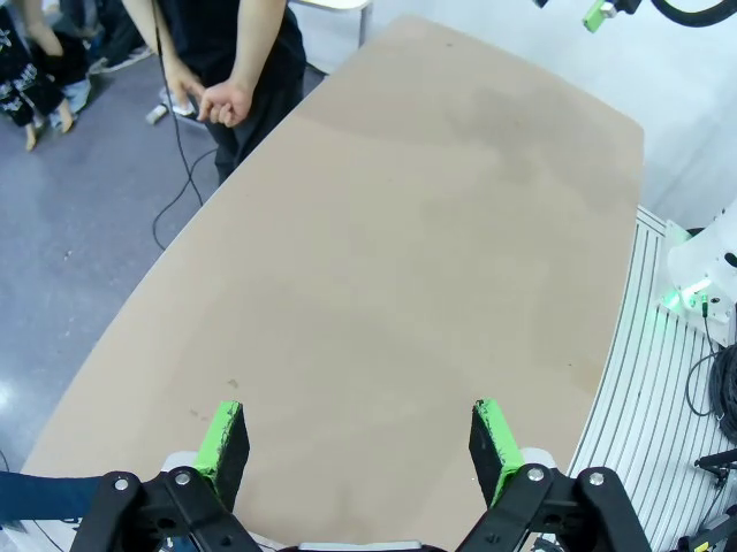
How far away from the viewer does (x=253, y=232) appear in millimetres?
538

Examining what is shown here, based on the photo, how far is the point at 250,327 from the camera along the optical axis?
486 mm

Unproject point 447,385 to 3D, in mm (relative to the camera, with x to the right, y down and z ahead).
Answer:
(93, 122, 475)

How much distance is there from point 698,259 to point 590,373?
0.434 meters

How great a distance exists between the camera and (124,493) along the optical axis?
78mm

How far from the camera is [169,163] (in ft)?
4.889

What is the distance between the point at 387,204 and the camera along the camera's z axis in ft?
1.876

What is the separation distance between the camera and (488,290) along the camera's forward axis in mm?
530

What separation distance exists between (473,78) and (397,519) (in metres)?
0.734

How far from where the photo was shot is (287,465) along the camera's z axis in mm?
424

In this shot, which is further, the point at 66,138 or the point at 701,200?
the point at 66,138

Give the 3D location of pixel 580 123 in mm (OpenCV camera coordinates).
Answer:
(409, -305, 689)

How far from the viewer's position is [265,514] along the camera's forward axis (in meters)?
0.399

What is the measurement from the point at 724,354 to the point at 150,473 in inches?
41.30

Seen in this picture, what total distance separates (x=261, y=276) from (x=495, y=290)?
30.2cm

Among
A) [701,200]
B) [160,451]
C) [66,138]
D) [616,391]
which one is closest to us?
[160,451]

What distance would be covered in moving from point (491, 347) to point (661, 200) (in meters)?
1.390

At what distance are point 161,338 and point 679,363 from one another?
90.1cm

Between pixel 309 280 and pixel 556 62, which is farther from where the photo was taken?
pixel 556 62

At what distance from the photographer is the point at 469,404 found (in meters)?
0.467

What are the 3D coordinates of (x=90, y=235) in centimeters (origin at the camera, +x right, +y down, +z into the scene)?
(-105.2, -17.8, 133.0)

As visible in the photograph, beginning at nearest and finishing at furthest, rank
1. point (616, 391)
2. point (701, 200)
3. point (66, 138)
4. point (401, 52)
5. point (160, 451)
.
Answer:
point (160, 451)
point (616, 391)
point (401, 52)
point (701, 200)
point (66, 138)

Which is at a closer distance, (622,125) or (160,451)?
(160,451)
